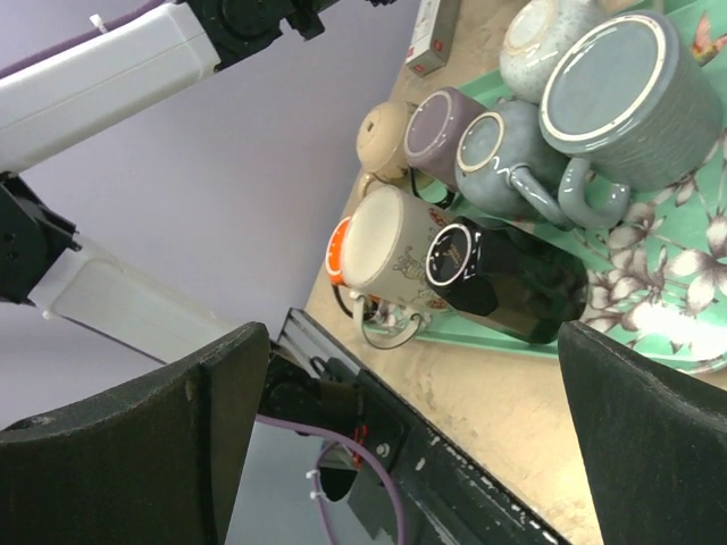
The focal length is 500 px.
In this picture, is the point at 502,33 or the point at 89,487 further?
the point at 502,33

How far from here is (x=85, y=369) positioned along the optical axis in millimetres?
723

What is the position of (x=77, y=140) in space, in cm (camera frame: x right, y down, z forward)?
(-21.2, -9.9, 39.3)

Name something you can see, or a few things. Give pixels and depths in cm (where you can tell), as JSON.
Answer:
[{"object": "purple mug", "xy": [439, 125], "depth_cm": 46.0}, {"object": "big grey mug", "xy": [632, 97], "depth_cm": 28.7}, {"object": "black mug", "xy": [473, 267], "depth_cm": 32.5}, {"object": "cream mug", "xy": [389, 256], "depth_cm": 42.1}, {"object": "orange mug", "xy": [336, 250]}]

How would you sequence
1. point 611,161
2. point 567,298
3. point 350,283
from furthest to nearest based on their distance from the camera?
point 350,283 → point 567,298 → point 611,161

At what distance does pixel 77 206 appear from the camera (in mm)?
678

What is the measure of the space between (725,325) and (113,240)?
0.706 meters

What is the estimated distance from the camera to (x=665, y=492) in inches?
3.15

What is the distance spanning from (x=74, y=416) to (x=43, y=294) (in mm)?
366

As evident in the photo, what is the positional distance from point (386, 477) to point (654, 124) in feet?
1.278

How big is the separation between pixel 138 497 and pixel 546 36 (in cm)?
40.4

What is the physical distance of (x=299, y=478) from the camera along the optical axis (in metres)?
0.651

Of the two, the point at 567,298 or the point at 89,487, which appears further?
the point at 567,298

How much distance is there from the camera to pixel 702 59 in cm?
34.3

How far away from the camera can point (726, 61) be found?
12.83 inches

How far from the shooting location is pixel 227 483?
12.1 cm

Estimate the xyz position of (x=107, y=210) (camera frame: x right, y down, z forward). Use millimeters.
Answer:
(-336, -82, 692)

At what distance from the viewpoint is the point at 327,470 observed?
0.597 m
